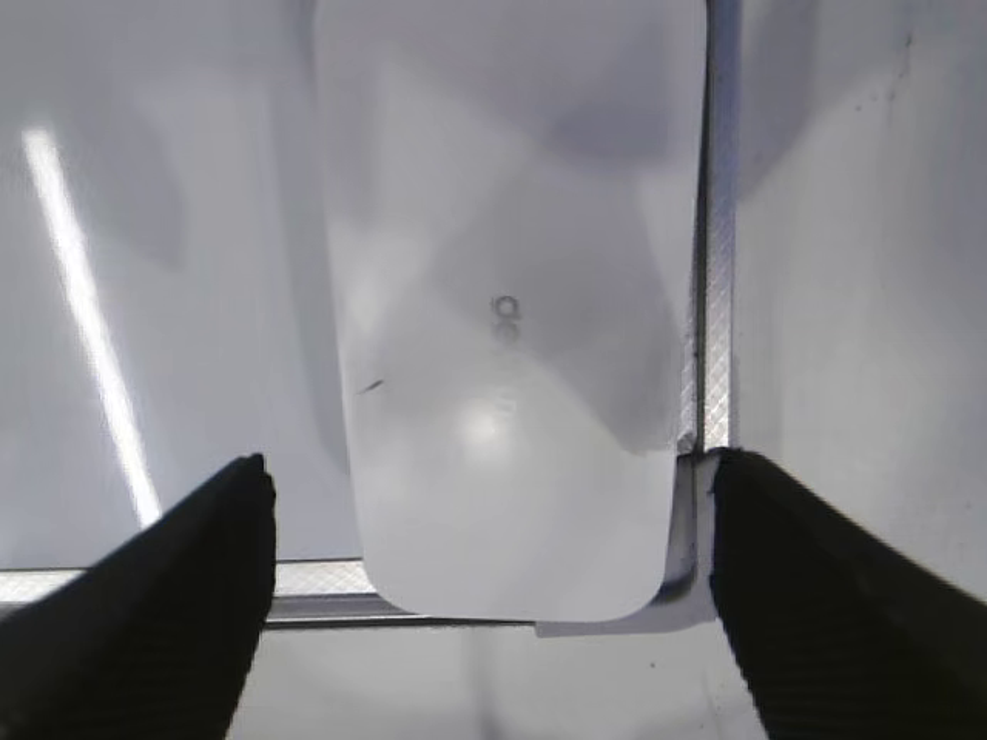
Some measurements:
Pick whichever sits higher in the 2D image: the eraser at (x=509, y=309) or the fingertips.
the eraser at (x=509, y=309)
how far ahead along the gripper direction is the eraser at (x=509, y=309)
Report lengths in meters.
0.028 meters
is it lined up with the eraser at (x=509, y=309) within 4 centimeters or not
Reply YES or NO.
YES
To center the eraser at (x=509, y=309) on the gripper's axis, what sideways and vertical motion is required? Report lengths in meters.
right: 0.004 meters; up: 0.022 meters
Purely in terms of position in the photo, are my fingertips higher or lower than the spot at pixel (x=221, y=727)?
higher
